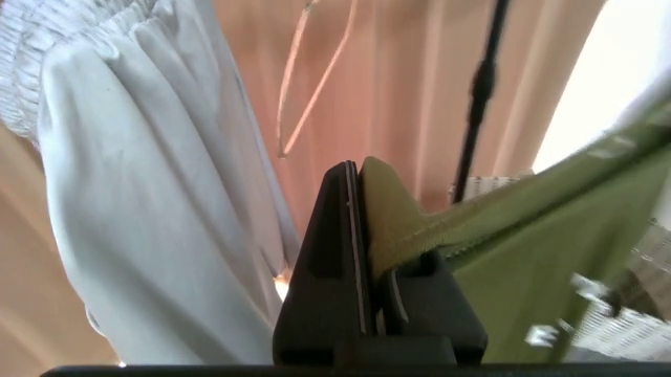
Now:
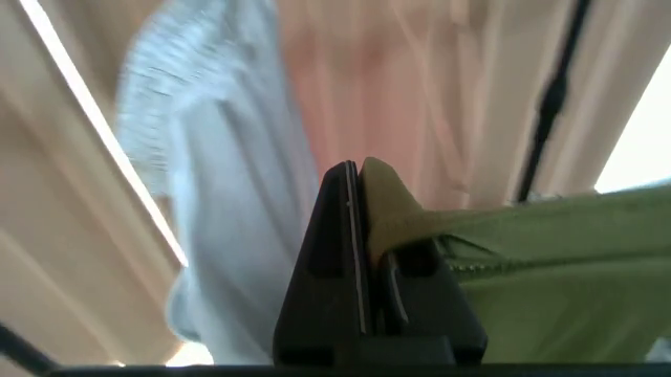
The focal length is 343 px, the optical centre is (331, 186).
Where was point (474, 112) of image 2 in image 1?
[419, 99]
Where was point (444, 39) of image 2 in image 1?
[387, 26]
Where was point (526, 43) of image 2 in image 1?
[464, 32]
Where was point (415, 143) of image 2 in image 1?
[364, 130]
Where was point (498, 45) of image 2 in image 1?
[438, 34]
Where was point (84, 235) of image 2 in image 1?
[11, 236]
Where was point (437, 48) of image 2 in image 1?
[381, 36]
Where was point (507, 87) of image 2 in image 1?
[449, 74]
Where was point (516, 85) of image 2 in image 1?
[456, 72]
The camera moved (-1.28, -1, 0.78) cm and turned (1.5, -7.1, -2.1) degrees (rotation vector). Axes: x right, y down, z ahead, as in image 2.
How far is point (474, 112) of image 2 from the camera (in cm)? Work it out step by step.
In image 1: (419, 99)
Lens distortion: small
With the camera's turn undone = (419, 99) rotated by (-1.5, 7.1, 2.1) degrees = (468, 109)
Disparity in x = 468 − 474 = -6 px, too small to triangulate
Estimated depth ≈ 84.2 cm
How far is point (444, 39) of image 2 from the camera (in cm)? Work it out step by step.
In image 1: (387, 26)
Lens distortion: small
With the camera's turn undone = (387, 26) rotated by (-1.5, 7.1, 2.1) degrees = (437, 35)
Disparity in x = 437 − 444 = -7 px, too small to triangulate
Estimated depth ≈ 70.9 cm
